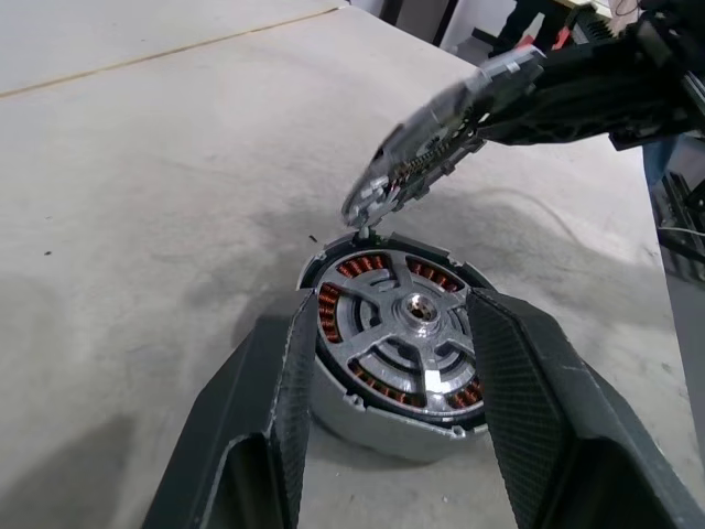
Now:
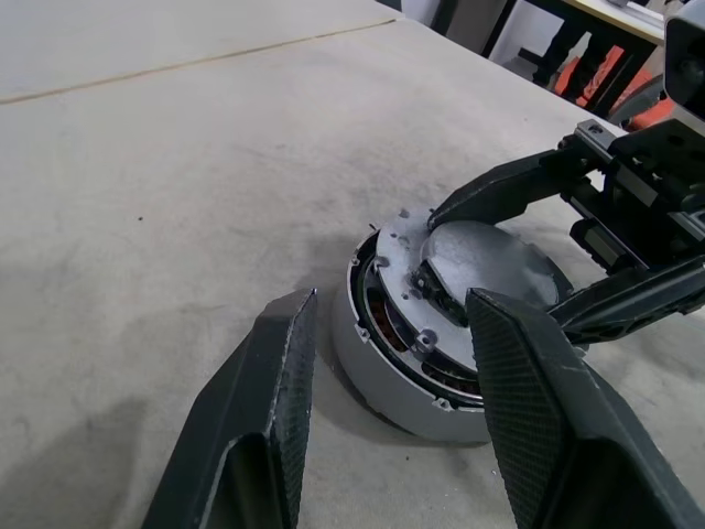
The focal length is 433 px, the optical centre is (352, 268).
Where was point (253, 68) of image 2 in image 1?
[182, 70]
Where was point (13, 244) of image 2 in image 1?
out of view
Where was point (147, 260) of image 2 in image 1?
[55, 302]
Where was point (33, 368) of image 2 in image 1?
out of view
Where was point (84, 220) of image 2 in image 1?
out of view
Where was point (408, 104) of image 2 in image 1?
[351, 99]
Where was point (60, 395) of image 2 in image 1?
out of view
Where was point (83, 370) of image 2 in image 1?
out of view
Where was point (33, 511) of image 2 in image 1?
out of view
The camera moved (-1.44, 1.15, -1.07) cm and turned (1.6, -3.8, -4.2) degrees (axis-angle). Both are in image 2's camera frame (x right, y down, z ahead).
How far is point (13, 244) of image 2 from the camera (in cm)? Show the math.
In image 1: out of view, so can't triangulate
Depth ≈ 15.1 cm
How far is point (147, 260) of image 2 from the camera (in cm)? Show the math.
In image 1: (55, 302)
Lens distortion: small
With the camera's turn undone = (55, 302) rotated by (-1.6, 3.8, 4.2) degrees = (93, 293)
Shift in x = 93 - 147 = -54 px
Pixels from centre = 93 - 352 = -259 px
Depth = (focal length * move right - pixels from centre * move ahead) / shift = (433 * (-1.44) - (-259) * (-1.07)) / (-54) = (-623.52 - 277.13) / (-54) = -900.65 / (-54) = 16.7 cm
